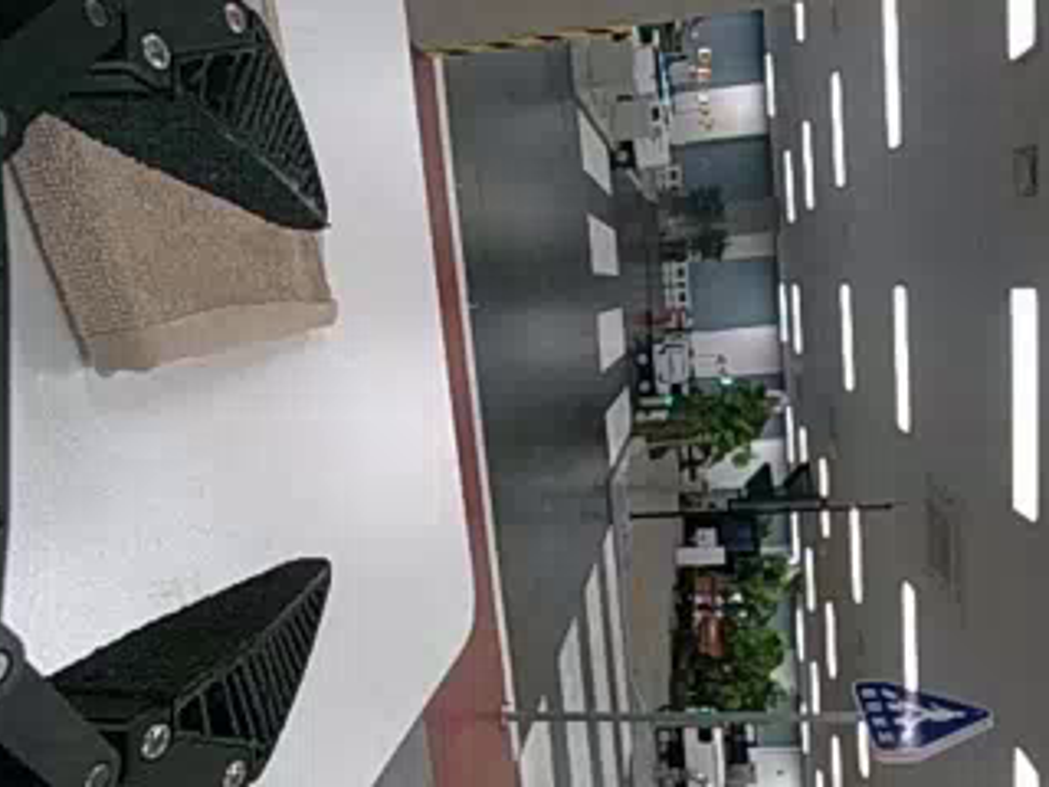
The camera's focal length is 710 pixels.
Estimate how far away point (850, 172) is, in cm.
794.0
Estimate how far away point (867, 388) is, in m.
7.75
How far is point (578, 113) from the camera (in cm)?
647.6
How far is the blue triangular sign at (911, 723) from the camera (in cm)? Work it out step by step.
Physical span ≈ 47.7 cm
Endpoints: (867, 723), (991, 723)
Apparent span = 991 − 867 = 124 px
Depth = focal length × physical span / apparent span = 710 × 47.7 / 124 = 273.1 cm
